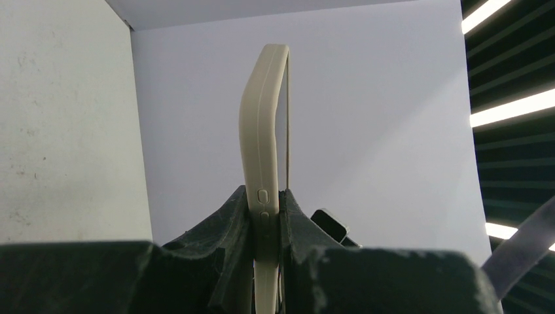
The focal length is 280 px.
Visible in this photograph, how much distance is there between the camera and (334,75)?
0.787 m

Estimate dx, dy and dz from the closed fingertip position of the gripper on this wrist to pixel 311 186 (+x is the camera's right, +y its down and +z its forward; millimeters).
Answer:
(99, 53, 604)

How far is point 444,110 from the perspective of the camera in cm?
79.6

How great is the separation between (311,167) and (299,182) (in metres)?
0.052

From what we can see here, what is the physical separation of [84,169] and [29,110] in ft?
0.396

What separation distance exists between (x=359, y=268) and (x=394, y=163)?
2.646 feet

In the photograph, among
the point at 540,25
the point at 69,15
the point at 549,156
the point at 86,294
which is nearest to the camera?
the point at 86,294

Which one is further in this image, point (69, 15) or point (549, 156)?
point (549, 156)

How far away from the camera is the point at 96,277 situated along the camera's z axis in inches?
1.25

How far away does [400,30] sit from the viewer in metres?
0.809

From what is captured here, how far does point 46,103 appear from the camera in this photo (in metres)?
0.384

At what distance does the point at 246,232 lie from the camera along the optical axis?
3.91 inches

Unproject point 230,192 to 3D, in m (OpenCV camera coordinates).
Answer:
(-0.120, 0.084, 0.740)

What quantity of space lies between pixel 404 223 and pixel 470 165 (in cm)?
25.7

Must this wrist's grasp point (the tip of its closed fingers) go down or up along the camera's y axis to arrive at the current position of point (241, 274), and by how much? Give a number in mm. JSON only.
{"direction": "down", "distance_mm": 20}

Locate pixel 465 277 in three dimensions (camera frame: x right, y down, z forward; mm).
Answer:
(21, 13, 31)

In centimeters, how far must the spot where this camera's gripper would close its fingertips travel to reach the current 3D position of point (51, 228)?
36.1

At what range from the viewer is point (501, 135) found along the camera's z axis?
6.156 ft

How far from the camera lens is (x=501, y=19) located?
5.408ft

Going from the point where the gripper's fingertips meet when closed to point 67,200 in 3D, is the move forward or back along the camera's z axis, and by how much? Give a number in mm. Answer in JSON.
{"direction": "forward", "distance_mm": 247}

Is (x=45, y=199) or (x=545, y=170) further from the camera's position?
(x=545, y=170)

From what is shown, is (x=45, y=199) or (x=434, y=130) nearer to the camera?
(x=45, y=199)

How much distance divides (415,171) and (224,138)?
531 millimetres

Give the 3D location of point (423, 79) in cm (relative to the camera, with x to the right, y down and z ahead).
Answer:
(42.0, -23.1, 80.0)

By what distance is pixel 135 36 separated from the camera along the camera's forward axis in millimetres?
768

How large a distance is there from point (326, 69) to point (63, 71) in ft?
1.968

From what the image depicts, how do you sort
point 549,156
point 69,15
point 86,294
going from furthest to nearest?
point 549,156
point 69,15
point 86,294
